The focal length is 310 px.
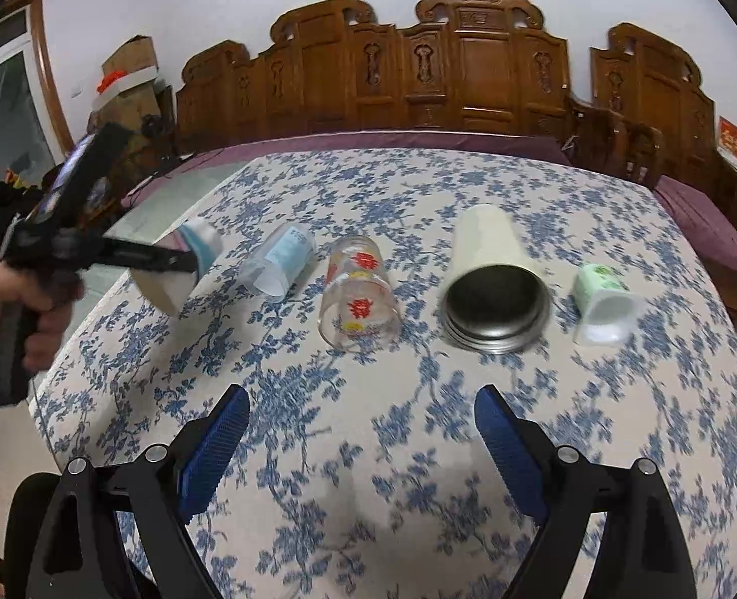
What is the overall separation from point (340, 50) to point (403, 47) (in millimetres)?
287

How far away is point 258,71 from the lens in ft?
3.973

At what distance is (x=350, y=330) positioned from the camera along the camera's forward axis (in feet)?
0.949

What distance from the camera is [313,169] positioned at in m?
0.613

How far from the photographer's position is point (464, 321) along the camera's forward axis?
0.257 m

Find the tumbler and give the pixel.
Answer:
[492,273]

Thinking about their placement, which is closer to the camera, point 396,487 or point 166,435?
point 396,487

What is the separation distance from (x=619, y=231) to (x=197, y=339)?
1.965 feet

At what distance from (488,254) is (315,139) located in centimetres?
123.8

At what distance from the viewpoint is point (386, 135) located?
3.633 ft

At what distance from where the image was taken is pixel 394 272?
1.131ft

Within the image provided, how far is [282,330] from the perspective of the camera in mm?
304

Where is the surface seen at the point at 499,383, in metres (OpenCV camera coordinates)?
(0.107, 0.068, 0.232)

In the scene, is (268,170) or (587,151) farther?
(587,151)

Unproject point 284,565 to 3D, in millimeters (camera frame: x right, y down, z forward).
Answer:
(-56, 180, 149)

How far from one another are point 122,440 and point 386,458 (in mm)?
265

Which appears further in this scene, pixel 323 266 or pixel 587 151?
pixel 587 151

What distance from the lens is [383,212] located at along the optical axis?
0.444 metres
